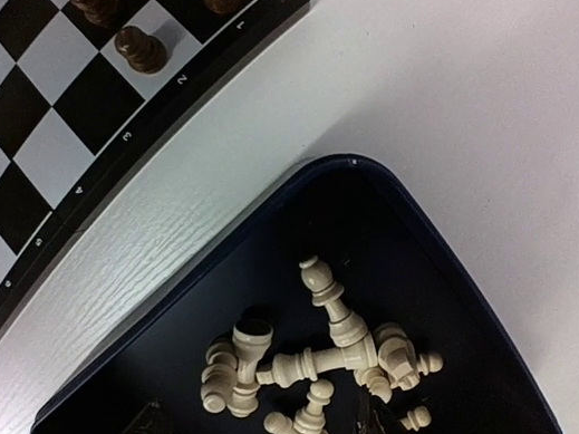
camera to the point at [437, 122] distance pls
The camera is 16.2 centimeters from the point at [437, 122].
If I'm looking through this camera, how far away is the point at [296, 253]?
Roughly 16.6 centimeters from the viewpoint.
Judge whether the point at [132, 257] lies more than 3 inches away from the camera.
yes
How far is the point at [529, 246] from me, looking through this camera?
Somewhere near 17.3 centimeters.
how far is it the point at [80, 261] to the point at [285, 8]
roughly 14.6 centimeters
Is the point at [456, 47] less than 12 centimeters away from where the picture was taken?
no
